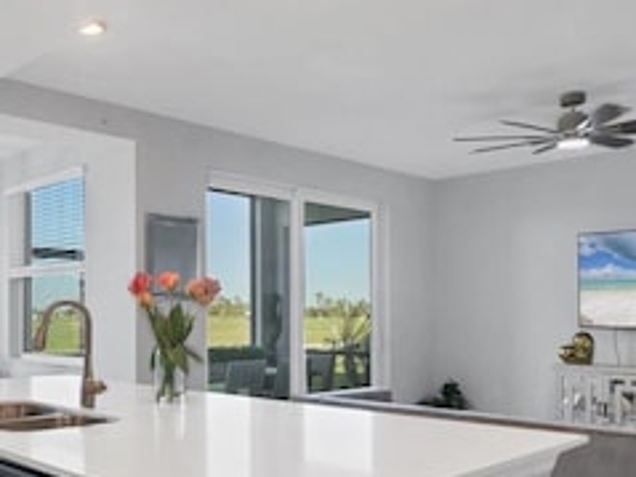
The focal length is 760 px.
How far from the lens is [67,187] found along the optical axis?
594cm

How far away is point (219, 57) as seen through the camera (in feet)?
13.8

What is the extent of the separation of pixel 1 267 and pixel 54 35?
4.10 meters

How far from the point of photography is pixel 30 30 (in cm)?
317

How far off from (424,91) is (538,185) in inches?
110

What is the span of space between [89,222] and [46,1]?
2767 mm

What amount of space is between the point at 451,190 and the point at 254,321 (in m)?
2.77

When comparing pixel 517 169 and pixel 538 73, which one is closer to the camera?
pixel 538 73

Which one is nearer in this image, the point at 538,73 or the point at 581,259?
the point at 538,73

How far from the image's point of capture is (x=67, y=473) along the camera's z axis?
1.55 metres

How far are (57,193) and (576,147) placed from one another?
12.8 feet

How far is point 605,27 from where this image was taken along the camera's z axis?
399 cm

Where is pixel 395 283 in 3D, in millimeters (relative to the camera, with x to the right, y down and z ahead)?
(692, 463, 7493)

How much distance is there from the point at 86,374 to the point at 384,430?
1.17m

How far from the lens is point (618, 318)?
6.80m

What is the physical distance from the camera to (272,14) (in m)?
3.64

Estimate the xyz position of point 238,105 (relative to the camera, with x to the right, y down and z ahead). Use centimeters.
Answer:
(-57, -88, 517)

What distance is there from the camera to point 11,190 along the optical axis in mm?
6566

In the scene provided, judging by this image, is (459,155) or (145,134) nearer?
(145,134)

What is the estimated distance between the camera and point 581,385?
6720 mm

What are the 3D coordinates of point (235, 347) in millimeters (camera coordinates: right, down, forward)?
(-701, 902, 6102)
